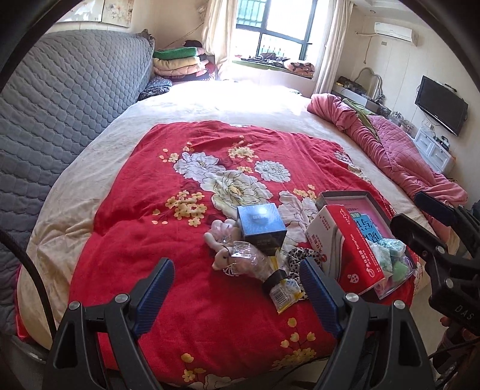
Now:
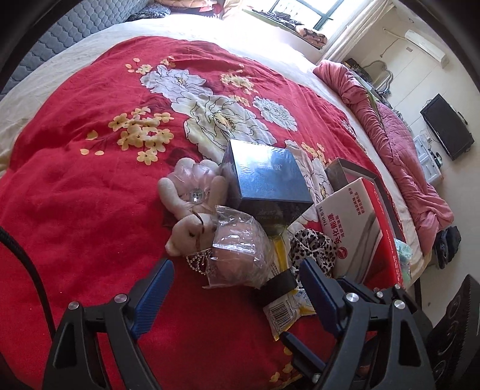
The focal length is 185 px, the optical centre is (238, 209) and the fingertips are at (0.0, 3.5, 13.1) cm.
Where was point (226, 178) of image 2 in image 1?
[239, 228]
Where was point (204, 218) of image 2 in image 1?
[229, 248]
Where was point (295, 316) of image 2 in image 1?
[290, 298]
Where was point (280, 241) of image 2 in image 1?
[275, 256]
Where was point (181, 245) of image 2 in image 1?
[220, 263]
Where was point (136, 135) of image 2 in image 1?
[184, 210]
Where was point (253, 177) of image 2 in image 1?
[251, 224]
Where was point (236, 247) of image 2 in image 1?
[242, 256]
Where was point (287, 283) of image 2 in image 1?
[279, 276]
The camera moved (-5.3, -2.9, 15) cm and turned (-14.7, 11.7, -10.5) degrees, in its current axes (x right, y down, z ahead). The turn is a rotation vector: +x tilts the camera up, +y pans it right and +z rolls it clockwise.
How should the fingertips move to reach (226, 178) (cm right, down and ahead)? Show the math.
Same point in image 1: (239, 228)
Lens distortion: small
Corrected for the turn = (239, 228) rotated by (14.7, -11.7, 10.5) degrees = (201, 177)
Shift in x = 201 − 226 = -25 px
Pixels from centre = 201 − 238 = -37 px
Depth = (focal length × move right − pixels from centre × move ahead) ÷ shift = (185 × (-5.3) − (-37) × 15) ÷ (-25) = (-980.5 − (-555)) ÷ (-25) = -425.5 ÷ (-25) = 17.0 cm
Right of the camera = (x − centre x) × depth ÷ focal length = (226 − 238) × 17.0 ÷ 185 = -1.1 cm
Down from the camera = (y − centre y) × depth ÷ focal length = (178 − 209) × 17.0 ÷ 185 = -2.8 cm
From the fingertips = (right, down, depth) − fingertips = (-1.1, -2.8, 17.0) − (0.0, 3.5, 13.1) = (-1.1, -6.3, 3.9) cm
Between the fingers? no
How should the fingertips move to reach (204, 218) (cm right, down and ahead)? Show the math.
Same point in image 1: (229, 248)
Lens distortion: small
Corrected for the turn = (229, 248) rotated by (14.7, -11.7, 10.5) degrees = (188, 195)
Shift in y = 195 − 218 = -23 px
Pixels from centre = 195 − 209 = -14 px
Depth = (focal length × move down − pixels from centre × move ahead) ÷ shift = (185 × (-2.9) − (-14) × 15) ÷ (-23) = (-536.5 − (-210)) ÷ (-23) = -326.5 ÷ (-23) = 14.2 cm
Right of the camera = (x − centre x) × depth ÷ focal length = (204 − 238) × 14.2 ÷ 185 = -2.6 cm
Down from the camera = (y − centre y) × depth ÷ focal length = (218 − 209) × 14.2 ÷ 185 = 0.7 cm
From the fingertips = (right, down, depth) − fingertips = (-2.6, 0.7, 14.2) − (0.0, 3.5, 13.1) = (-2.6, -2.8, 1.1) cm
Between the fingers? no
